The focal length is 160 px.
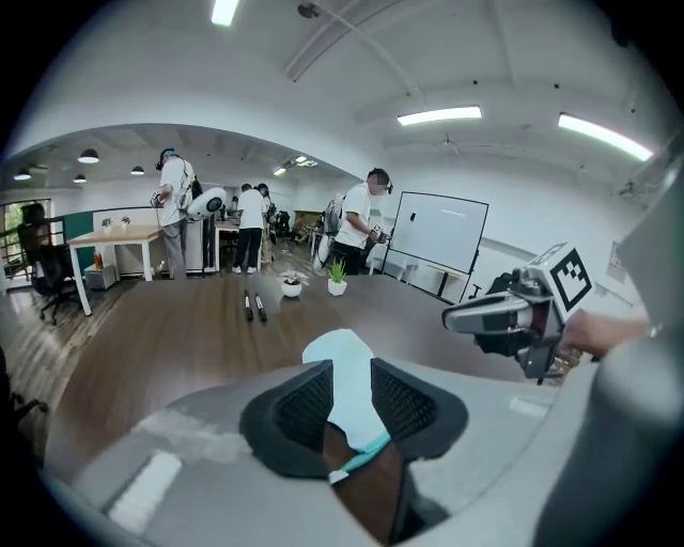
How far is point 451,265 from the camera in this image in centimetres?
180.5

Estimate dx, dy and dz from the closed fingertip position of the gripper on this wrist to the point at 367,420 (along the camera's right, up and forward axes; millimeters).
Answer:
(19, -140, 68)

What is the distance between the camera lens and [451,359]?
342mm

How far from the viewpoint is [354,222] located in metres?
1.39

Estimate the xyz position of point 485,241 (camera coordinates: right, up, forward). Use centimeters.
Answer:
(239.5, 64.6, 225.4)

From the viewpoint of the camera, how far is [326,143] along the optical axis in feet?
7.81

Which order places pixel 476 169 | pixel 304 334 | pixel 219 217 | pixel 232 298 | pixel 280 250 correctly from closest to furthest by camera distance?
pixel 304 334, pixel 232 298, pixel 476 169, pixel 219 217, pixel 280 250

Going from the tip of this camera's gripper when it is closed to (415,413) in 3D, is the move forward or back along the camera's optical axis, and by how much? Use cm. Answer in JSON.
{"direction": "back", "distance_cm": 5.2}

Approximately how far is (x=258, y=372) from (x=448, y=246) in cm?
219.9

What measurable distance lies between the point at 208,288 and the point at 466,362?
2.487 ft

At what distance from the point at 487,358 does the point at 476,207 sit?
76.44 inches

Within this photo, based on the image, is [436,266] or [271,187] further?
[271,187]

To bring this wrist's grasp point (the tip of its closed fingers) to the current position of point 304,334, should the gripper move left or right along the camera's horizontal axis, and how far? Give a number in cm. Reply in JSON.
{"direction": "left", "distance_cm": 10.4}

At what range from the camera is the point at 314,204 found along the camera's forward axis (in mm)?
5333

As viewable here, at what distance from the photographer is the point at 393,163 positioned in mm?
3337

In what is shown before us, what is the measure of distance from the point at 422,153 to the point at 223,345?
14.050 ft

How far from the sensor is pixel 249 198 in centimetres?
206.1

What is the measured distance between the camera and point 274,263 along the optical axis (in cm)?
319.0

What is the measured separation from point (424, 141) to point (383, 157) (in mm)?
1072

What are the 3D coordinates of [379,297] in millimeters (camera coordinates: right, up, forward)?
(133, -75, 644)

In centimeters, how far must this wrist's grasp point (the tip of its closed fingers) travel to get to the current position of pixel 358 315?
36.9

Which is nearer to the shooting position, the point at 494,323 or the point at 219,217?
the point at 494,323

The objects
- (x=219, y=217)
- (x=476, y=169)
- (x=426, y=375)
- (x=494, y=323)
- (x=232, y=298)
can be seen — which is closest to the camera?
(x=426, y=375)

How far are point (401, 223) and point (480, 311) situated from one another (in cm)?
235.0

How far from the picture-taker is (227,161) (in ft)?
11.39

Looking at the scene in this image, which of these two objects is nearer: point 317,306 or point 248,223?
point 317,306

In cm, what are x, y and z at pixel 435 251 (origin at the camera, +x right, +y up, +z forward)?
(114.9, 36.0, 193.6)
